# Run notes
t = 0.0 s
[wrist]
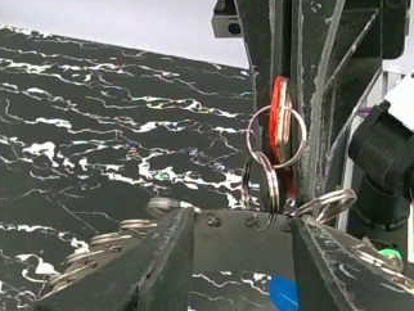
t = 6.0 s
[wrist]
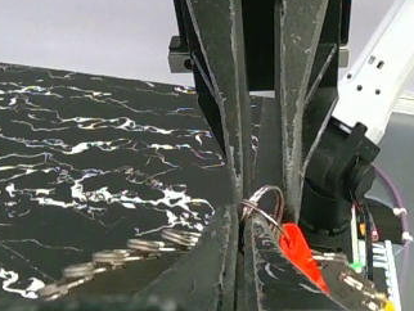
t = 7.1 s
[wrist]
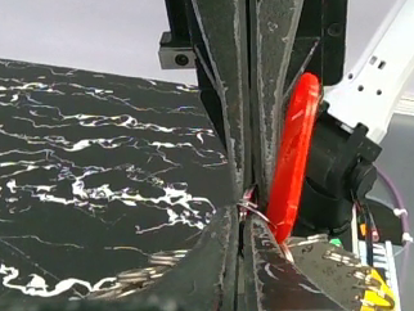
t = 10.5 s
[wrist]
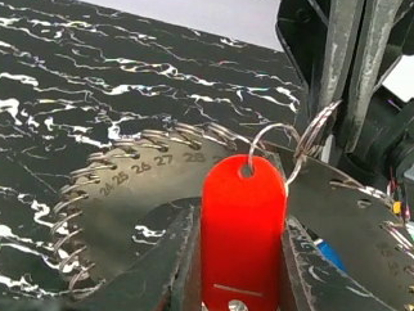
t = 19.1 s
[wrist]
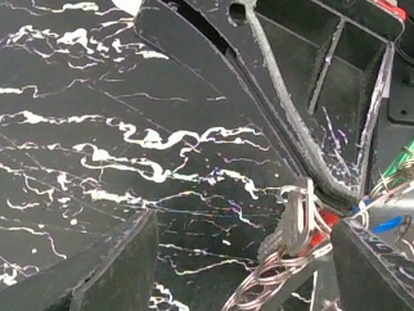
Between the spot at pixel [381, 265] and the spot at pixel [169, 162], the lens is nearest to the spot at pixel [381, 265].
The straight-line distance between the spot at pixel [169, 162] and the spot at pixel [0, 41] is 0.316 m.
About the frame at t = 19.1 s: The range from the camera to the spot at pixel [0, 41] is 0.691 m.
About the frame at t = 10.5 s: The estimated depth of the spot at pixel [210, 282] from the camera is 0.133 m.
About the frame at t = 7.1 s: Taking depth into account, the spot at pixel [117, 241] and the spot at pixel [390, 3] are 0.523 m apart.
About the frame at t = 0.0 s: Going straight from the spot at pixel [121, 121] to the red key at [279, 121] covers 0.588 m.
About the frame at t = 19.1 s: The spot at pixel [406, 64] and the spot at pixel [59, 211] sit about 0.403 m from each other.
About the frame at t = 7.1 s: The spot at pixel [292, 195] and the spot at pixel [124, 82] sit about 0.677 m from each other.
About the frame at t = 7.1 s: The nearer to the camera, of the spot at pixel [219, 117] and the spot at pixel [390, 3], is the spot at pixel [219, 117].
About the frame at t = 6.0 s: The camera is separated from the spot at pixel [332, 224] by 0.550 m.
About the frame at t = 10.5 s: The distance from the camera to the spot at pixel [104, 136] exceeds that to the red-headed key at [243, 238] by 0.481 m.
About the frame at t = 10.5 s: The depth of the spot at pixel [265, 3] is 0.768 m.
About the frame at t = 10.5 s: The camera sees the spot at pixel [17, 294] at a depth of 0.463 m.
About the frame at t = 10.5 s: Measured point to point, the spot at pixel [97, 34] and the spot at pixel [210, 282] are 0.674 m apart.
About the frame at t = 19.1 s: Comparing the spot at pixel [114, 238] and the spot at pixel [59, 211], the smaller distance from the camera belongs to the spot at pixel [114, 238].
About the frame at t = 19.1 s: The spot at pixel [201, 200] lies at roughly 0.518 m from the camera.
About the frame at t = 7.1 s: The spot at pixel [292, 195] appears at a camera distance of 0.150 m.
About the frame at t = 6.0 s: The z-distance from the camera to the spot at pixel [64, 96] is 0.767 m.
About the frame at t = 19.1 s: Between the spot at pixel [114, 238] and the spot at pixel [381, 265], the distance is 0.060 m.
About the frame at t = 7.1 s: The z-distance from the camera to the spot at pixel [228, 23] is 0.155 m.
